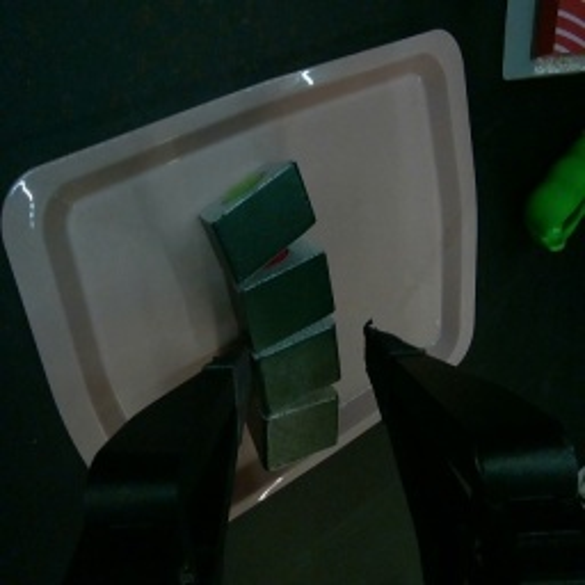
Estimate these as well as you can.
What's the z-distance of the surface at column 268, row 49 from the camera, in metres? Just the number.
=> 0.153
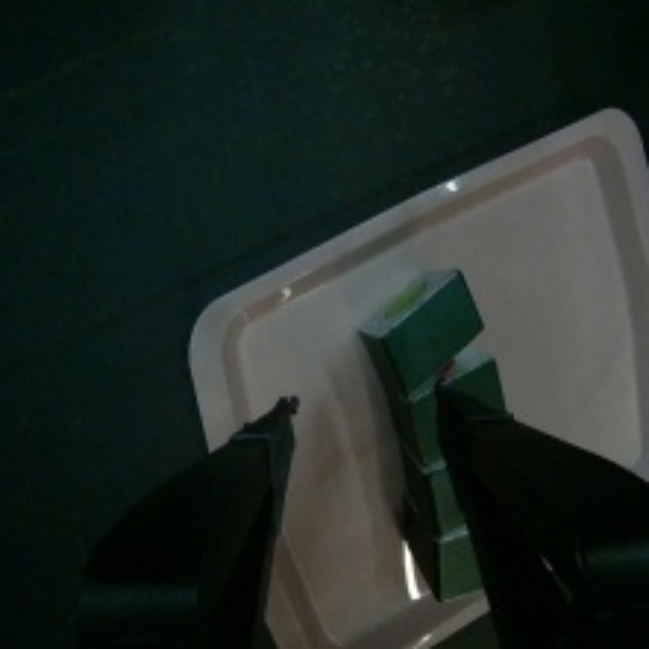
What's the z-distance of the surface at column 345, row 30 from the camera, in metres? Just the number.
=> 0.188
